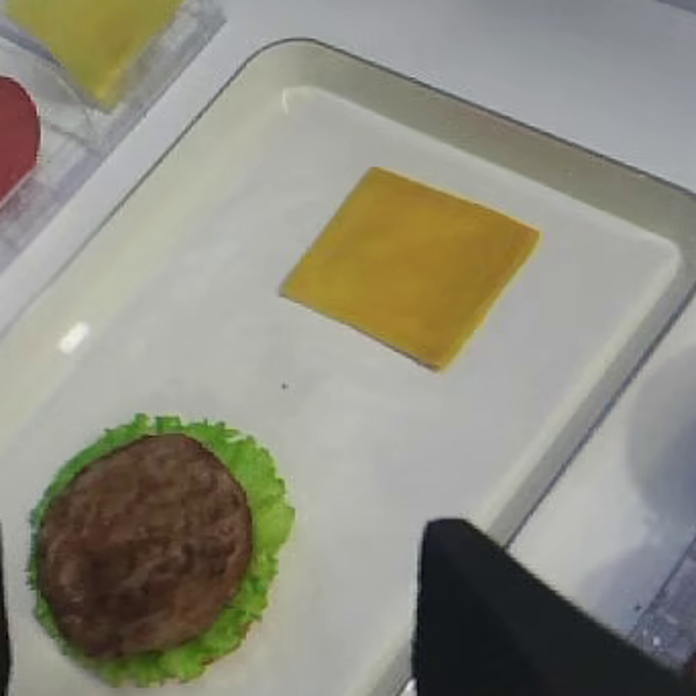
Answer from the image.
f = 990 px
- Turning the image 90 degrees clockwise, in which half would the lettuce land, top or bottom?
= top
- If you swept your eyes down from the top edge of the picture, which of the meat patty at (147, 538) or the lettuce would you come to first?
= the meat patty
